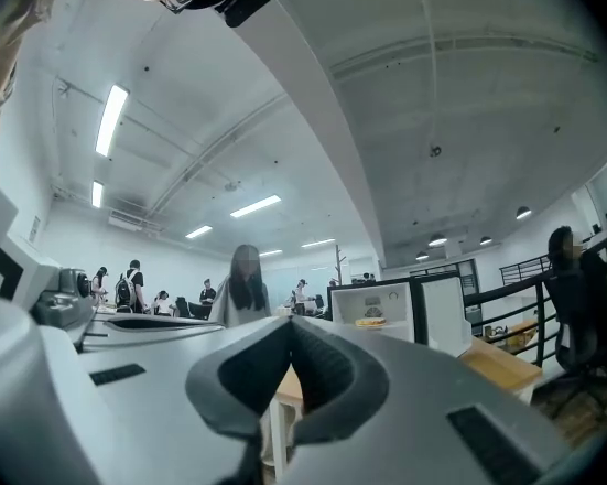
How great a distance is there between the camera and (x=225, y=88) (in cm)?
137.2

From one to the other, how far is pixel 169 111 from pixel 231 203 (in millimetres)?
2679

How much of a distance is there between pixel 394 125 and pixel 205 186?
12.680ft

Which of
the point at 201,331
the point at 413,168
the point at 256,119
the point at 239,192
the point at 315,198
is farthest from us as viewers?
the point at 315,198

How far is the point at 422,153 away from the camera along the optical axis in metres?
2.567

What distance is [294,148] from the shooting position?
8.608 feet

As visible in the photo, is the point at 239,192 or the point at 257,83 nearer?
the point at 257,83

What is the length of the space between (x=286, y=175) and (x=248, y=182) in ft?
2.847

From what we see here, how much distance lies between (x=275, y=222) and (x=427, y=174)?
432.9 cm

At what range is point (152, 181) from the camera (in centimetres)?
253.5

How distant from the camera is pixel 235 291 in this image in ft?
3.056

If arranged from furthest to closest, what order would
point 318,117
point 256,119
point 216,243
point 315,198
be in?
point 216,243 > point 315,198 > point 256,119 > point 318,117

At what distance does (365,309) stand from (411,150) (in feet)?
10.127

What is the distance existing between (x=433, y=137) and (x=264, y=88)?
282.3 cm

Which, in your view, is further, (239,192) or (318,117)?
(239,192)

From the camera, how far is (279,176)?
3.296 m

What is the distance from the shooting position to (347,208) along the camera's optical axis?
4.738 metres

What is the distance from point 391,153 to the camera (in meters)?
2.644

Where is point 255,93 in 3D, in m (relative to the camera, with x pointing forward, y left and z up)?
(1.499, 0.545, 1.764)

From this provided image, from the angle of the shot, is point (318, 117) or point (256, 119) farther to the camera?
point (256, 119)

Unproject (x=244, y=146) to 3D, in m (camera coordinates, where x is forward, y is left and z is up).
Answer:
(2.448, 0.987, 1.629)

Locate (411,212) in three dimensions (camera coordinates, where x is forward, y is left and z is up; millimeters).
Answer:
(4311, -3104, 845)

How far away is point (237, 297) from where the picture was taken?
0.922 metres
